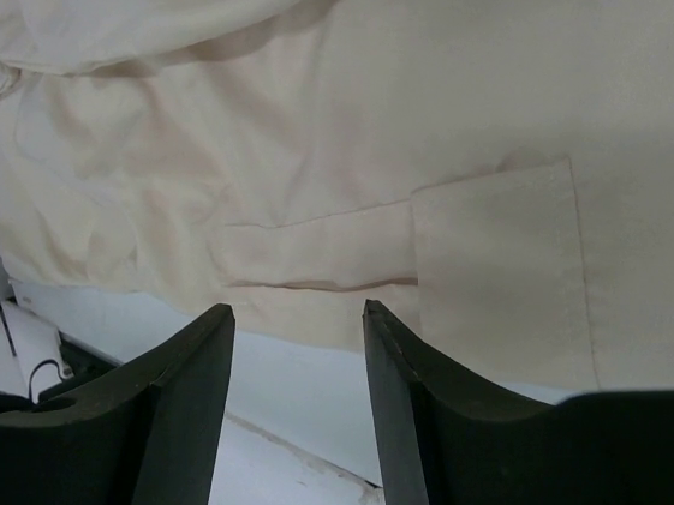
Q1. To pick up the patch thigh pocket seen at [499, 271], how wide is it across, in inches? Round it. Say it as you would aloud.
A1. Three inches.

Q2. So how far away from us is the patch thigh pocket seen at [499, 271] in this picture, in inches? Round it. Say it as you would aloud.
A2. Eight inches.

